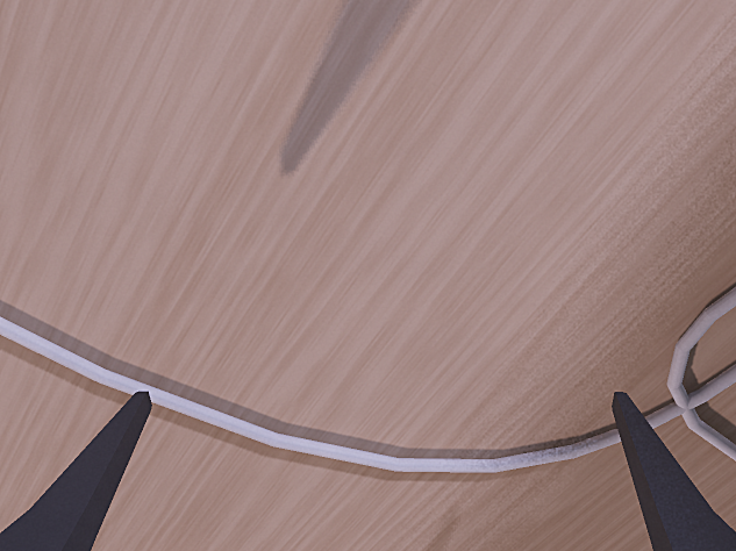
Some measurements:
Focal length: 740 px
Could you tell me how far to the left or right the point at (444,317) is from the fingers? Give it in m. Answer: 0.015 m right
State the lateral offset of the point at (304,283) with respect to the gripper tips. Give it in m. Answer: 0.022 m left
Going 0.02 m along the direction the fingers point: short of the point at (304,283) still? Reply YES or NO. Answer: YES
